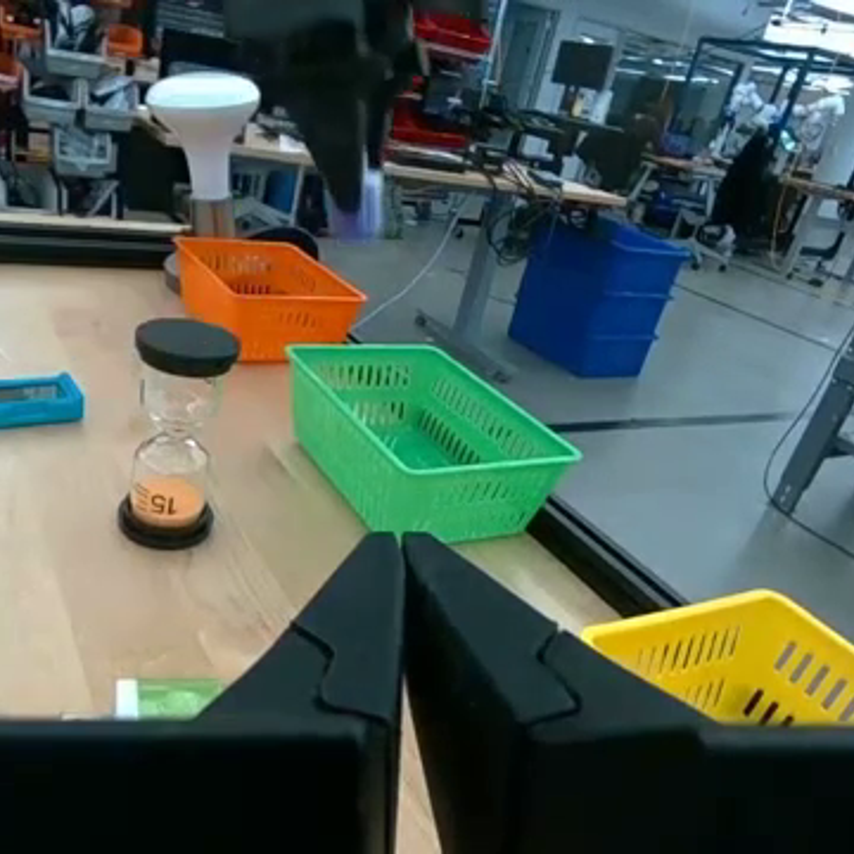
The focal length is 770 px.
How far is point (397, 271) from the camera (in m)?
4.308
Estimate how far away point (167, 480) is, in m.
0.370
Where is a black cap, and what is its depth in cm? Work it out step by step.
Pixel: (188, 347)
Endpoints: (138, 347), (238, 347)
Size in pixels = 238 - 138 = 100 px
Physical size ≈ 4.4 cm
Depth = focal length × physical size / size in pixels = 770 × 4.4 / 100 = 33.9 cm
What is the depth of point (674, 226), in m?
5.171
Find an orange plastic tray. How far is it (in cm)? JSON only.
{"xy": [262, 304], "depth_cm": 57.4}
